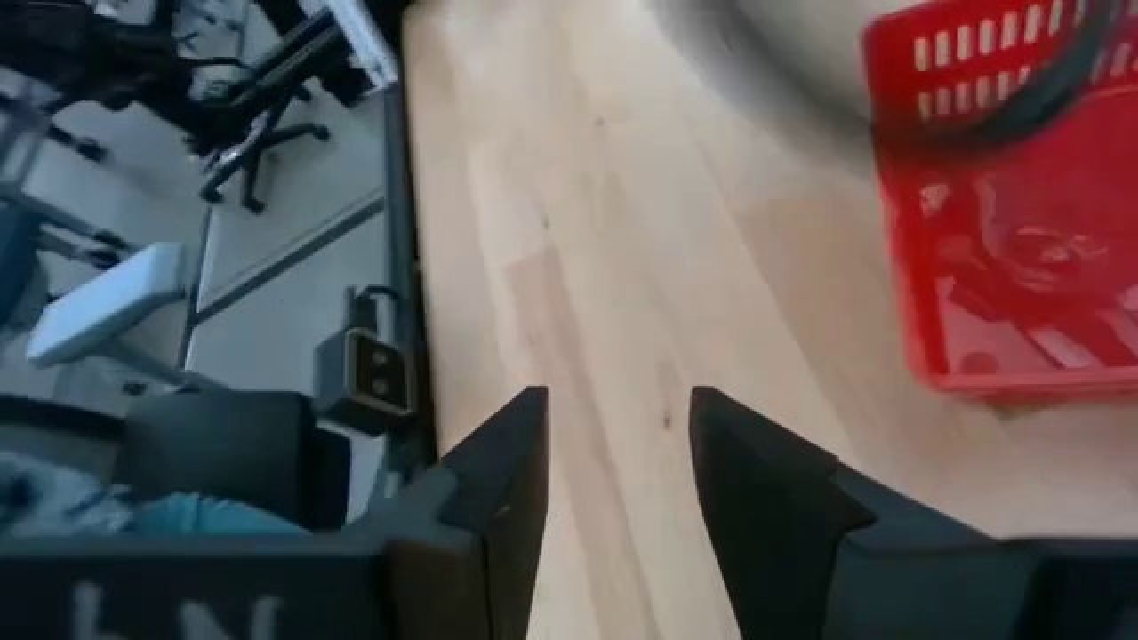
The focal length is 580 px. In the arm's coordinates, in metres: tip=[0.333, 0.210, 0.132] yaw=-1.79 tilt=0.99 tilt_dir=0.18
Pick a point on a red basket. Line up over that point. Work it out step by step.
Red basket: at (1014, 219)
Where the gripper would land: (786, 534)
Gap right in the picture ≈ 0.105 m
Gap up in the picture ≈ 0.104 m
Picture right, in the arm's axes = (cos(yaw), sin(yaw)) = (cos(-1.79), sin(-1.79)) = (-0.217, -0.976)
Picture up, in the arm's axes = (-sin(yaw), cos(yaw)) = (0.976, -0.217)
Move = gap right × picture right + gap up × picture up = 0.105 × (-0.217, -0.976) + 0.104 × (0.976, -0.217) = (0.079, -0.125) m
Goal = tip + move = (0.333, 0.210) + (0.079, -0.125) = (0.412, 0.085) m
Distance to move = √(0.079² + (-0.125)²) = 0.148 m
Lined up before moving (within 0.02 m)? 0.148 ≥ 0.02, so no
